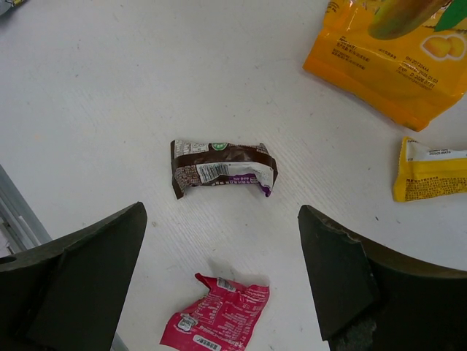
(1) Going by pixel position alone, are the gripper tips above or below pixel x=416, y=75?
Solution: below
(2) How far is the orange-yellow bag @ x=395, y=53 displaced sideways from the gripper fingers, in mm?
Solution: right: 140 mm
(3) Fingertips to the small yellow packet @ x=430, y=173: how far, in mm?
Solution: 231 mm
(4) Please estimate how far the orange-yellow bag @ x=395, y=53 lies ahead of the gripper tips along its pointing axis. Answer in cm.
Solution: 15.0 cm
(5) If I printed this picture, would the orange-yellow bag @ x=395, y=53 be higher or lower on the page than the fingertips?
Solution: higher
